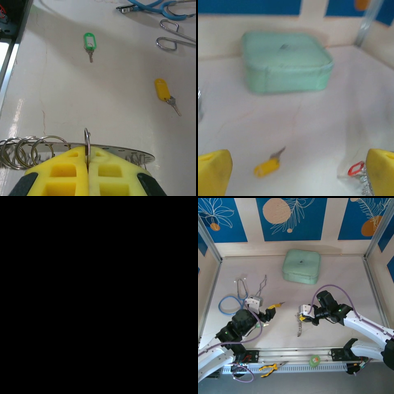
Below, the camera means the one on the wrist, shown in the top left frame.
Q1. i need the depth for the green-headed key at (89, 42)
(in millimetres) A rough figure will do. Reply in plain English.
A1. The z-distance from the camera to the green-headed key at (89, 42) is 328 millimeters.

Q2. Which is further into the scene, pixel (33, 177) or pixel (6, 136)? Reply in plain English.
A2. Given pixel (33, 177) and pixel (6, 136), the farther one from the lens is pixel (6, 136).

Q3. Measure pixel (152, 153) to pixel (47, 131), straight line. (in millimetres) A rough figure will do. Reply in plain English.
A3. Between pixel (152, 153) and pixel (47, 131), the distance is 162 millimeters.

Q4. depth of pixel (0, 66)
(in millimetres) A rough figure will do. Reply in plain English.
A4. Relative to the camera, pixel (0, 66) sits at a depth of 272 millimeters.

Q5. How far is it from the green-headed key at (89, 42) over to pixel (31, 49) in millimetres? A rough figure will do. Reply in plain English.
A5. The distance from the green-headed key at (89, 42) to pixel (31, 49) is 117 millimeters.

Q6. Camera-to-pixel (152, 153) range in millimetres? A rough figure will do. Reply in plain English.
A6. From the look of it, pixel (152, 153) is 249 millimeters from the camera.

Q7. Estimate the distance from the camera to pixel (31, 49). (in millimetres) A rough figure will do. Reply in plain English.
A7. Pixel (31, 49) lies at roughly 298 millimeters from the camera.

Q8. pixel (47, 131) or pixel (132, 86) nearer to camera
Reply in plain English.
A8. Between pixel (47, 131) and pixel (132, 86), the one that comes first in depth is pixel (47, 131).

